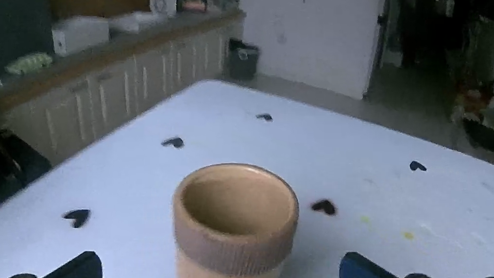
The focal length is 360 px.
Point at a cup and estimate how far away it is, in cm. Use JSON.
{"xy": [233, 214], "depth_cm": 22.5}
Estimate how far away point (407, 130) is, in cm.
222.6
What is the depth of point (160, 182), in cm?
40.1
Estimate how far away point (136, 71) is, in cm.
184.5
